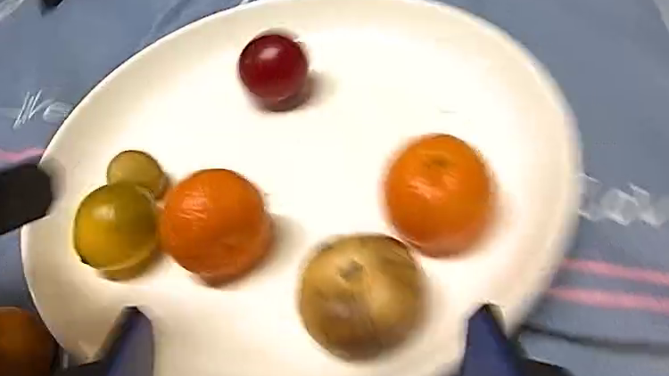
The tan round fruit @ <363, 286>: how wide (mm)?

43 millimetres

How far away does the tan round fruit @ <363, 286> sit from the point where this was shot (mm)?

178 millimetres

